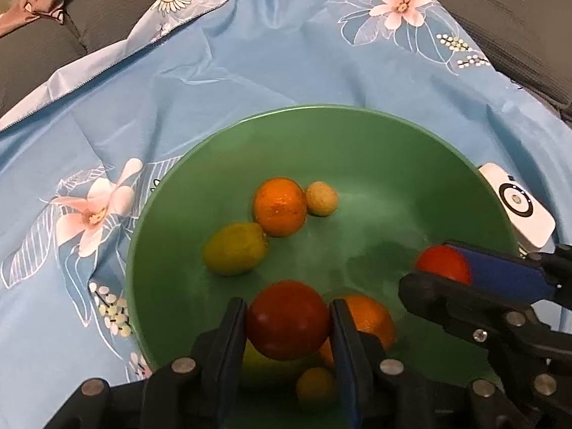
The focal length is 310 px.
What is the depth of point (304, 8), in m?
0.465
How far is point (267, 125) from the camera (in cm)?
20.1
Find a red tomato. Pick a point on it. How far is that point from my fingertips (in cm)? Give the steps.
Where the fingertips would meet: pixel (291, 310), depth ≈ 13.1 cm
Red tomato: pixel (286, 318), depth ≈ 10.2 cm
Forward = object depth - fingertip depth = 10.2 - 13.1 = -2.9 cm
Right of the fingertips ≈ -0.2 cm
Down from the fingertips ≈ -0.5 cm
Distance = sqrt(forward^2 + right^2 + down^2) = sqrt((-2.9)^2 + (-0.2)^2 + (-0.5)^2) = 2.9 cm
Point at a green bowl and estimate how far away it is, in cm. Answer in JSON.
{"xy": [410, 193], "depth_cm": 21.2}
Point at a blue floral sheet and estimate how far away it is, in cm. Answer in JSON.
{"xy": [239, 44], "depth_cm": 42.4}
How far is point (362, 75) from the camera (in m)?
0.372
